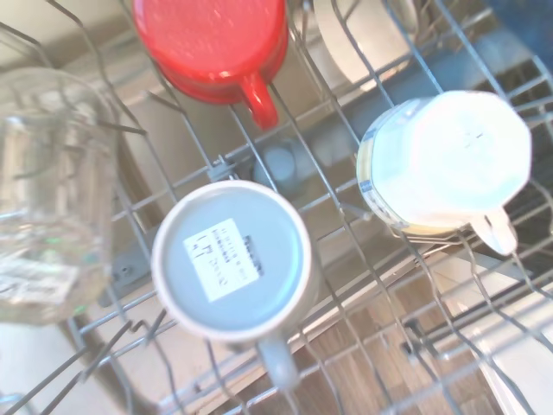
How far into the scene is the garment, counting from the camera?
No garment in view, so I can't say.
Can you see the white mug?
Yes.
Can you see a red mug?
Yes.
